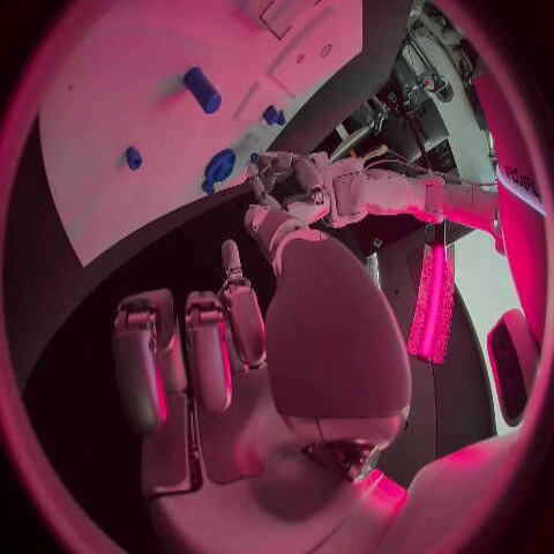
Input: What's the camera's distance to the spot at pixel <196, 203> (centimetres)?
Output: The camera is 30.6 cm from the spot at pixel <196, 203>.
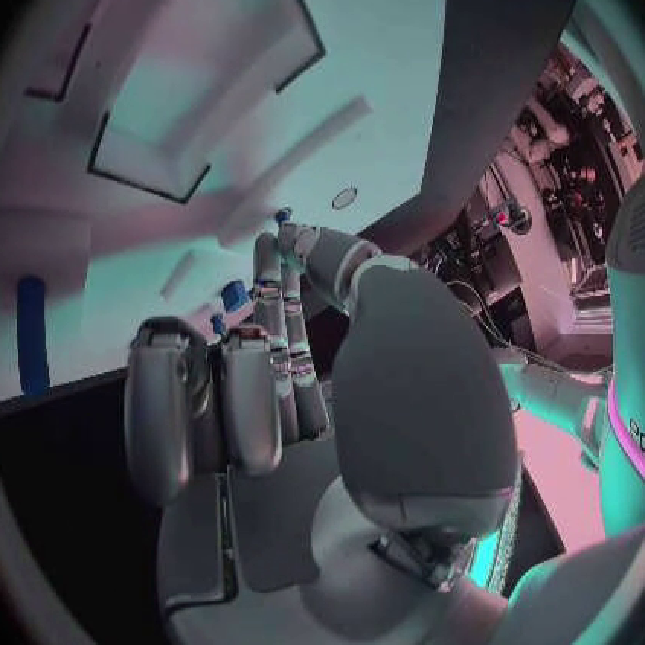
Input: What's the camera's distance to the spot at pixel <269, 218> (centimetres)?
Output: The camera is 12.8 cm from the spot at pixel <269, 218>.
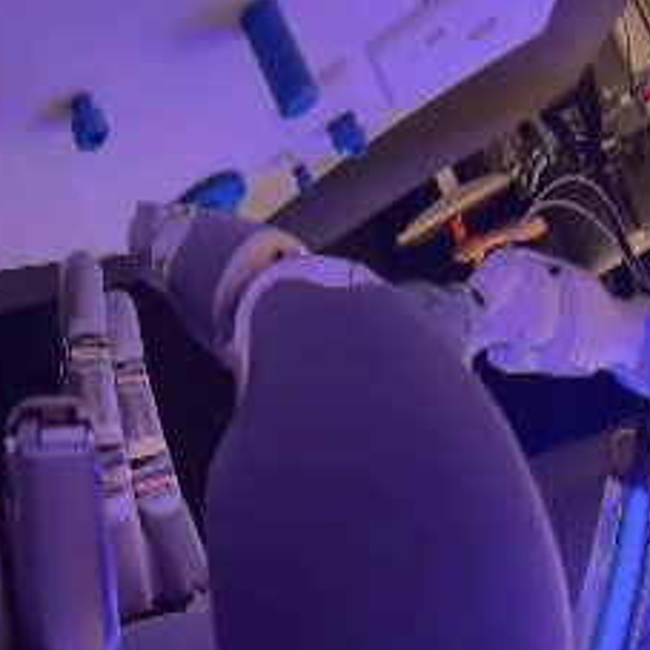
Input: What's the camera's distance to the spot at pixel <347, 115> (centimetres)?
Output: The camera is 27.7 cm from the spot at pixel <347, 115>.
